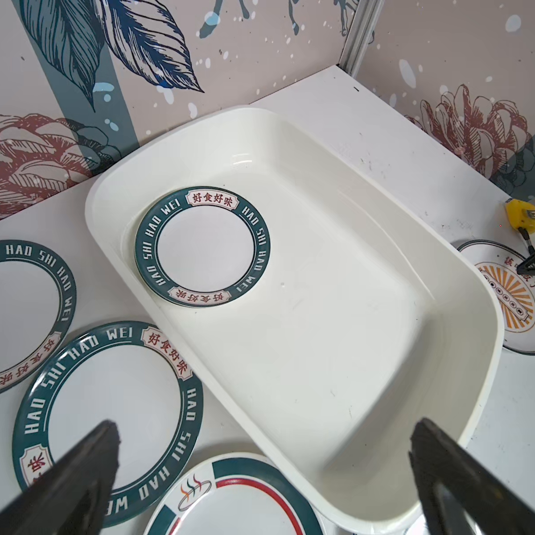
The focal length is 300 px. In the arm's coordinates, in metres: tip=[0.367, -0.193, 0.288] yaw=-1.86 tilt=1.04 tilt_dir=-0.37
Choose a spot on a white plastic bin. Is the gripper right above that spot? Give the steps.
White plastic bin: pixel (338, 352)
Going straight down, the gripper lands at: (229, 455)
Error right in the image ~ 0.135 m
Error up in the image ~ 0.107 m
Image right, in the arm's axes = (cos(yaw), sin(yaw)) = (cos(-1.86), sin(-1.86)) = (-0.285, -0.958)
Image up, in the arm's axes = (-sin(yaw), cos(yaw)) = (0.958, -0.285)
Move = error right * image right + error up * image up = 0.135 * (-0.285, -0.958) + 0.107 * (0.958, -0.285) = (0.064, -0.160) m
New position = tip + move = (0.367, -0.193) + (0.064, -0.160) = (0.431, -0.353) m
Distance to move = sqrt(0.064**2 + (-0.160)**2) = 0.172 m
Lined up (within 0.02 m)? 0.172 >= 0.02, so no
